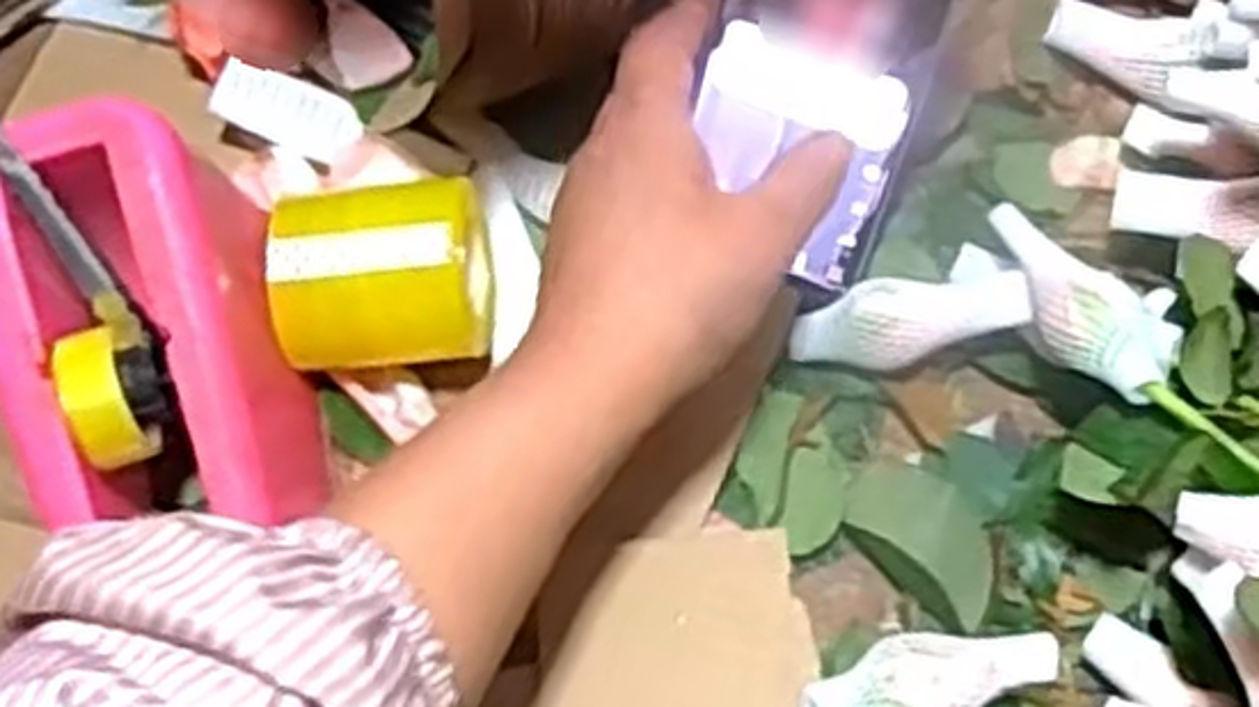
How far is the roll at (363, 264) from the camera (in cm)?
51.2
